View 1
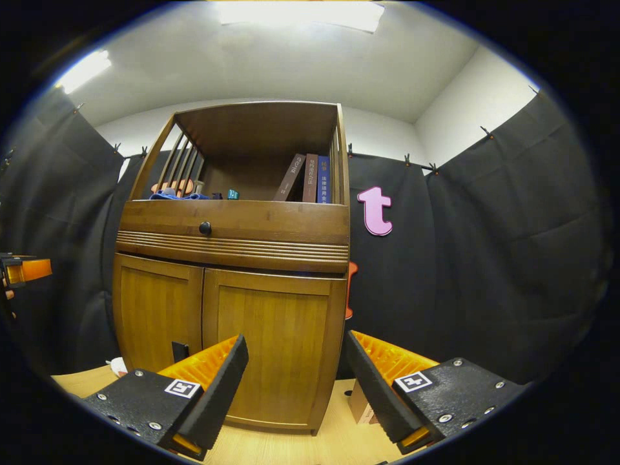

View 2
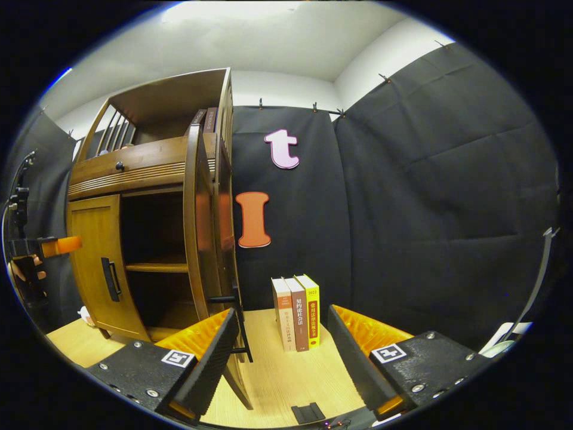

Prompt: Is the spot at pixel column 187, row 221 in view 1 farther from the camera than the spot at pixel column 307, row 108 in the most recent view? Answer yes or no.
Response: no

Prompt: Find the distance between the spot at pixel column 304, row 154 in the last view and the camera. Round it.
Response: about 91 cm

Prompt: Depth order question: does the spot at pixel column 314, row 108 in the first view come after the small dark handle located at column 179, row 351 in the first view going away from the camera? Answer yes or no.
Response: yes

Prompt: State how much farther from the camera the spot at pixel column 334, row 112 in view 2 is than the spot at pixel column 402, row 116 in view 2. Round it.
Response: about 45 cm

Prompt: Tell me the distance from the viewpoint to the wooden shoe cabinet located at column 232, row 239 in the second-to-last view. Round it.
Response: about 36 cm

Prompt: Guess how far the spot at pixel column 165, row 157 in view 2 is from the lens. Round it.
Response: about 36 cm

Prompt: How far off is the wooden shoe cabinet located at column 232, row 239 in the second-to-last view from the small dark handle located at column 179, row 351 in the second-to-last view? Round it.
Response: about 27 cm

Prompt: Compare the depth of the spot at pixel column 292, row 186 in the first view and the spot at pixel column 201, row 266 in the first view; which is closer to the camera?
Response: the spot at pixel column 201, row 266 in the first view

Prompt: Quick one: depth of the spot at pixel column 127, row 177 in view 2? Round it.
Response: about 33 cm

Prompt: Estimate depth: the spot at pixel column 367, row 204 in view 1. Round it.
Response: about 86 cm

